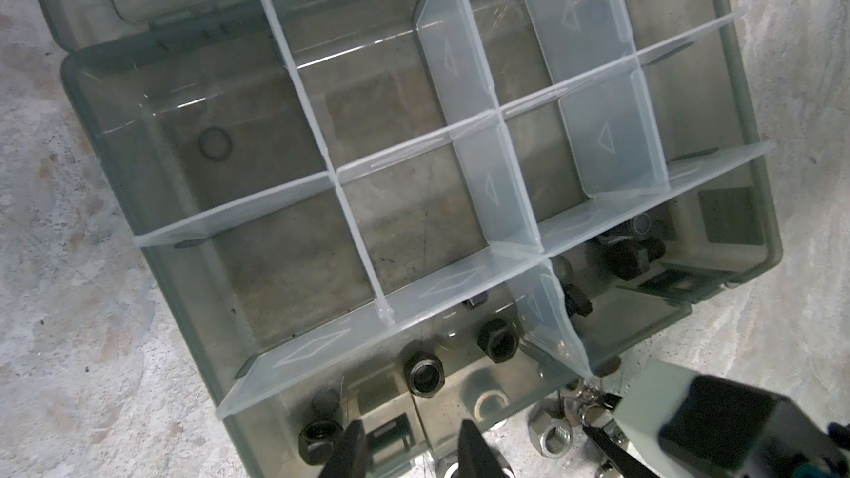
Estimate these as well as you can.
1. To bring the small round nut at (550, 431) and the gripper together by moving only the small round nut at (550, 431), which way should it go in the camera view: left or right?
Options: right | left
left
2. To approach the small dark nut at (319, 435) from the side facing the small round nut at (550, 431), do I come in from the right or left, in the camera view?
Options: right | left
right
